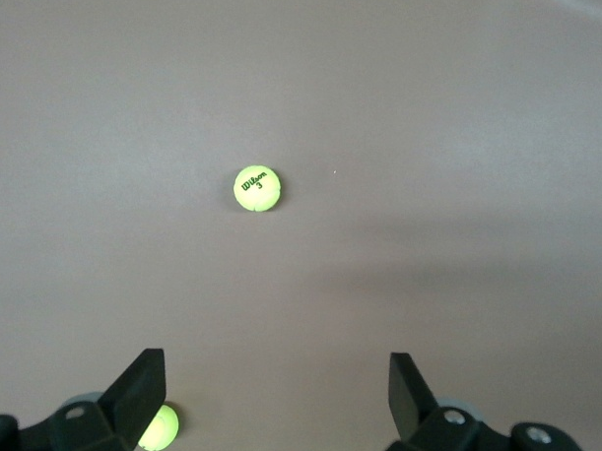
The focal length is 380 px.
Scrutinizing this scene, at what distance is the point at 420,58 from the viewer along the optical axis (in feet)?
1.942

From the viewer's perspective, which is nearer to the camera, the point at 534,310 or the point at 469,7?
the point at 469,7

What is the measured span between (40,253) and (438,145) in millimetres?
664

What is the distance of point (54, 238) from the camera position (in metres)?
0.613

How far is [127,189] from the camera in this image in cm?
60.7

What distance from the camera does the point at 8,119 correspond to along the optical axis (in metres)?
0.594

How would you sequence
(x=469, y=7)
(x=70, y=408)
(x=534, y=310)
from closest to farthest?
(x=70, y=408) → (x=469, y=7) → (x=534, y=310)

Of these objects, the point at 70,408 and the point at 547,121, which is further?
the point at 547,121

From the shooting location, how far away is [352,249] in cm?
62.0

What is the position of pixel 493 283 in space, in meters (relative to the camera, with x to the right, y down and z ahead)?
(0.318, 0.096, 0.628)

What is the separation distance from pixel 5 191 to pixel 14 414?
377mm

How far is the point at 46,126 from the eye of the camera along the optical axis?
0.596 metres

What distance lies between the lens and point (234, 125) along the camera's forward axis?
599 mm

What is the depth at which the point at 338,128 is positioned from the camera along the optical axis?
0.601 metres

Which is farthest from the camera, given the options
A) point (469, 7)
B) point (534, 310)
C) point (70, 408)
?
point (534, 310)

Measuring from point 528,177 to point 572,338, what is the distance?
0.286 m

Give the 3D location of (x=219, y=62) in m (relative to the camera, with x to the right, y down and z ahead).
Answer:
(-0.126, -0.252, 0.590)

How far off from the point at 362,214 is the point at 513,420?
1.477 feet

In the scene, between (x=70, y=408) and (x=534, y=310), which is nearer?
(x=70, y=408)

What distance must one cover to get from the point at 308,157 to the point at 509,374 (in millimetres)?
502

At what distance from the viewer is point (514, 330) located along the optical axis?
0.636 metres

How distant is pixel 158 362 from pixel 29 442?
50mm

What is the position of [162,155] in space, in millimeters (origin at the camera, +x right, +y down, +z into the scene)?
(-219, -111, 602)
